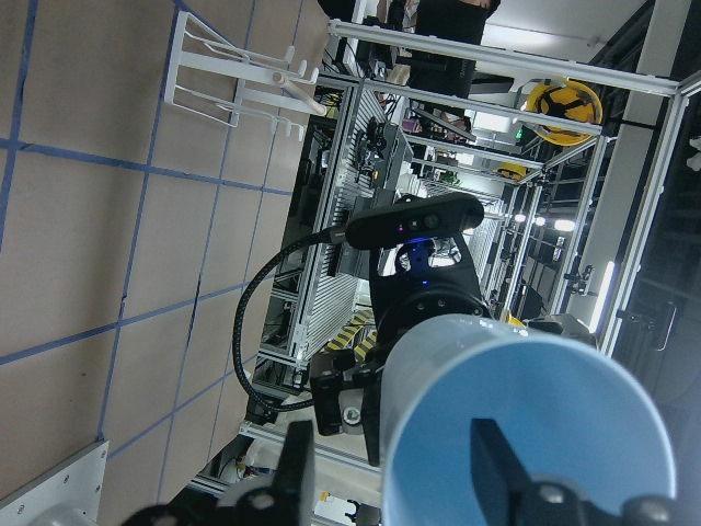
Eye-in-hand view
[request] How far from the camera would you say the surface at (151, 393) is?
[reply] About 92.9cm
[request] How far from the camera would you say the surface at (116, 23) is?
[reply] About 60.7cm
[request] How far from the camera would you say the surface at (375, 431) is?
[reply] About 21.7cm
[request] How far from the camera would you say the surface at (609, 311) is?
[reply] About 144.5cm
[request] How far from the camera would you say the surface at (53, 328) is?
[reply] About 63.4cm
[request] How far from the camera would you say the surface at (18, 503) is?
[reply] About 63.6cm
